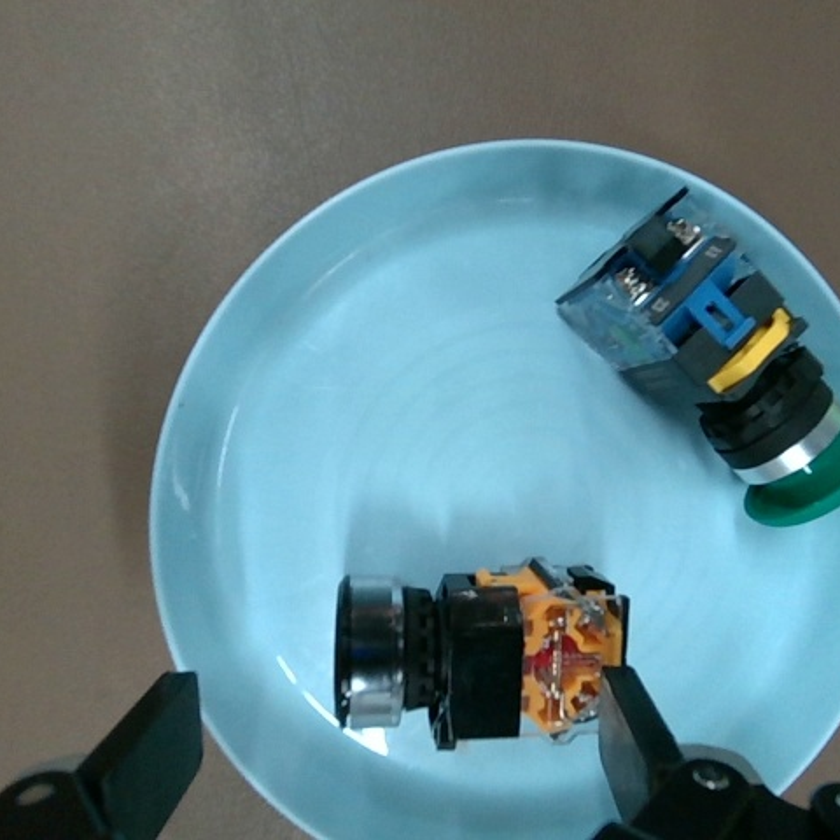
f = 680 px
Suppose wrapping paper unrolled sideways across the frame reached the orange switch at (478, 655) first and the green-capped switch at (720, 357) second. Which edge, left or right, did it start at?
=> left
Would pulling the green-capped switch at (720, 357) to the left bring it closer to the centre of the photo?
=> yes
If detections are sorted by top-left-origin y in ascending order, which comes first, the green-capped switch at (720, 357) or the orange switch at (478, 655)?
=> the green-capped switch
